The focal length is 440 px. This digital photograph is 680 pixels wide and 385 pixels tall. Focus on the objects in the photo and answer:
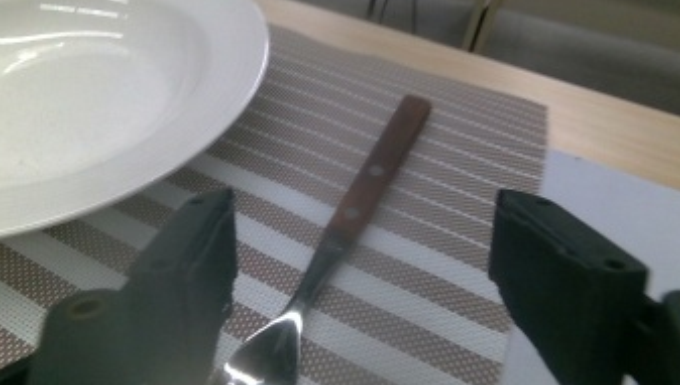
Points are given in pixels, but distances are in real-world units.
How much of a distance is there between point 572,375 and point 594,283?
19 millimetres

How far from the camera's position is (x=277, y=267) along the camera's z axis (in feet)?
0.547

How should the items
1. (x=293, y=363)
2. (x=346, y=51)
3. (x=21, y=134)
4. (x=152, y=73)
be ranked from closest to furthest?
(x=293, y=363), (x=21, y=134), (x=152, y=73), (x=346, y=51)

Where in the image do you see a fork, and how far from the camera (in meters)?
(331,252), 0.172 meters

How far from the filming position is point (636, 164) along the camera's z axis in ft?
0.791

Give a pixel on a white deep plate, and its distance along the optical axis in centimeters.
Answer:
(49, 79), 22.2 centimeters

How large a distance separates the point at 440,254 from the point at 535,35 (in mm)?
1386

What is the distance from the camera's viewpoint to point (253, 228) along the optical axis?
0.177 m

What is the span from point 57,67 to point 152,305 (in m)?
0.220

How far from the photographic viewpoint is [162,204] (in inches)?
7.13

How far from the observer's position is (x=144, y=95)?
0.217m

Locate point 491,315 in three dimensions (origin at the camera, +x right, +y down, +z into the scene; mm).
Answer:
(55, 45, 161)

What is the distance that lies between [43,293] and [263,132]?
0.374 ft

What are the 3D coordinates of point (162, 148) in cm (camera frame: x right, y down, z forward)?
(-6.6, -1.7, 16.1)

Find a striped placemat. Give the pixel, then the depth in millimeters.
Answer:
(422,283), 167 millimeters

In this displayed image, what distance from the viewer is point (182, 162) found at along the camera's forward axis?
149mm

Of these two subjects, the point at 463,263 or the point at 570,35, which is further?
the point at 570,35

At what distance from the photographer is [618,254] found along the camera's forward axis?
0.240ft

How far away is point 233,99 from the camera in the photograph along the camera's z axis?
17.6 cm

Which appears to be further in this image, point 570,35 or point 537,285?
point 570,35
